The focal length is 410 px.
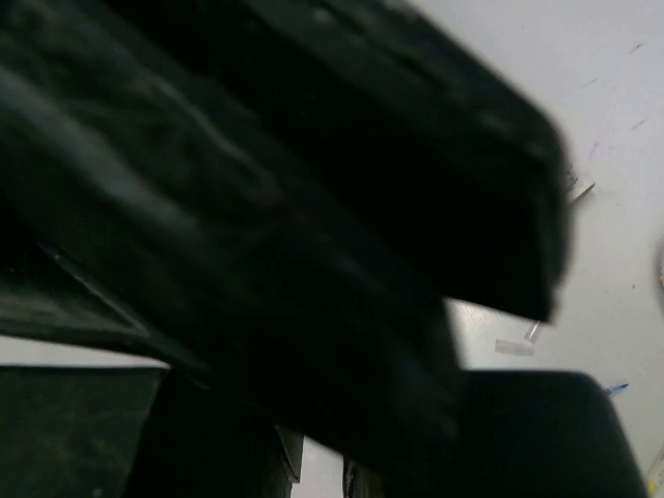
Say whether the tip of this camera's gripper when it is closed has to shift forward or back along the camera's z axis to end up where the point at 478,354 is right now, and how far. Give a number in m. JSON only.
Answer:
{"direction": "forward", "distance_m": 0.230}

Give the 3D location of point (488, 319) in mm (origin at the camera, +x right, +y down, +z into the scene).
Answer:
(139, 69, 385)

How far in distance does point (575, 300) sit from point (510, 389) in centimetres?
39.3

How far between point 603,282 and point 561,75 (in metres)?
0.221

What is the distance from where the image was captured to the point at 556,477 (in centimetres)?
2.9

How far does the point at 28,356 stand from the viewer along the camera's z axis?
1.728 feet

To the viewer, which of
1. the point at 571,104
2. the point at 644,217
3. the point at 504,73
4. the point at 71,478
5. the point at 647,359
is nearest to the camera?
the point at 71,478

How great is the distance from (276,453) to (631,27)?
535 millimetres

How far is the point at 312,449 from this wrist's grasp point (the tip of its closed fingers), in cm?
30.6

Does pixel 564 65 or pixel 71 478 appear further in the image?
pixel 564 65

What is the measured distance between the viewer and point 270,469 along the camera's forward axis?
0.070 m

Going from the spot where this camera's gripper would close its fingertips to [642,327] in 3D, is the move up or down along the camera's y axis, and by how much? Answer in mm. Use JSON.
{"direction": "down", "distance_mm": 51}

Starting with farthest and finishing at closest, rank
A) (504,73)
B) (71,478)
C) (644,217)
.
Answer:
(504,73) > (644,217) > (71,478)

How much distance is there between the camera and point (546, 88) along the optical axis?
1.396 feet

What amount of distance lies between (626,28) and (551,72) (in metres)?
0.084

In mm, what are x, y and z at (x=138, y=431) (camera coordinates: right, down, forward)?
(-16, 14, 32)

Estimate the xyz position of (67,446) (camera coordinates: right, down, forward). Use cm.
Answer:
(-2.0, 1.5, 3.0)

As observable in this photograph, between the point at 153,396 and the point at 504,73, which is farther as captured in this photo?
the point at 504,73

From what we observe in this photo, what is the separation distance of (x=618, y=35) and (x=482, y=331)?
13.33 inches

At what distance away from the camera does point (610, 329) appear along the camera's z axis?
0.355m

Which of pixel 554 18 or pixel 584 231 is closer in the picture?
pixel 584 231

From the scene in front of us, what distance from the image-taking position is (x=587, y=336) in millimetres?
358

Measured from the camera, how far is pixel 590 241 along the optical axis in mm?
377

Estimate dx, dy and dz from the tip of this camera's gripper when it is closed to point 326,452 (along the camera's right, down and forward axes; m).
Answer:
(-0.008, 0.180, 0.240)

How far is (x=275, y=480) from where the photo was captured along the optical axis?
7.7cm

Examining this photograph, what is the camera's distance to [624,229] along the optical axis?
372 mm

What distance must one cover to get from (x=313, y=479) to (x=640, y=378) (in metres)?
0.304
